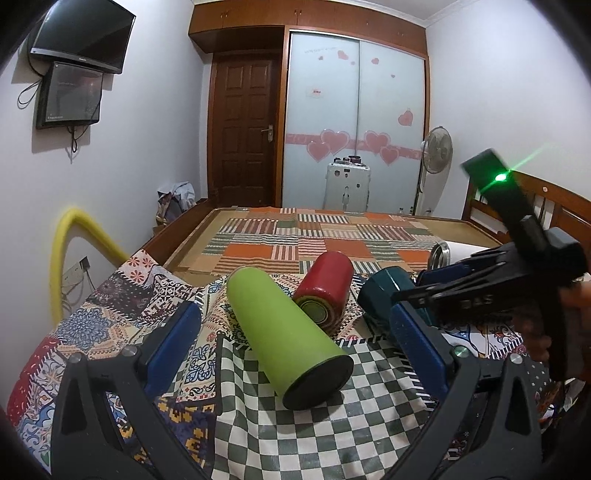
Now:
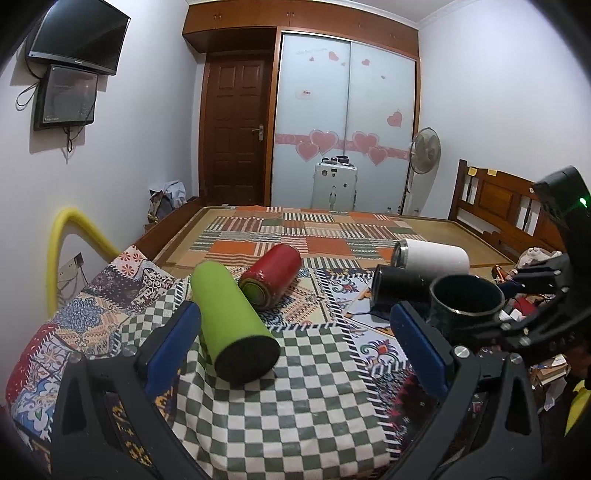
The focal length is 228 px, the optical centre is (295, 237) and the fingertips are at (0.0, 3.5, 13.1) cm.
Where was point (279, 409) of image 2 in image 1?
[337, 442]
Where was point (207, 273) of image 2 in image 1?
[246, 284]
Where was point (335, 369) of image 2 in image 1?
[392, 389]
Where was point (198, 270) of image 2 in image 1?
[233, 280]
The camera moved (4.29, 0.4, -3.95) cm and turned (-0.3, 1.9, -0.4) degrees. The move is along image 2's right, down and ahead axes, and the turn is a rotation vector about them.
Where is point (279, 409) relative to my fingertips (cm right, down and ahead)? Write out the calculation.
Match in image 1: (337, 442)
Lens distortion: too large to triangulate
Depth ≈ 16.3 cm
Right of the camera ≈ -1.5 cm
Down from the camera ≈ 15.6 cm
From the fingertips = (right, down, depth) − fingertips = (-1.5, 15.6, 16.3) − (0.0, 3.5, 13.1) = (-1.5, 12.1, 3.2) cm
Between the fingers? no
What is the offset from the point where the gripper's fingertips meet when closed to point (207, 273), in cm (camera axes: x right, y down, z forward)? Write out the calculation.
Match in image 1: (246, 284)
Lens distortion: too large to triangulate
Depth ≈ 27.2 cm
Right of the camera ≈ -11.3 cm
Down from the camera ≈ 4.5 cm
From the fingertips = (right, down, depth) − fingertips = (-11.3, 4.5, 27.2) − (0.0, 3.5, 13.1) = (-11.3, 1.0, 14.1) cm
Between the fingers? no
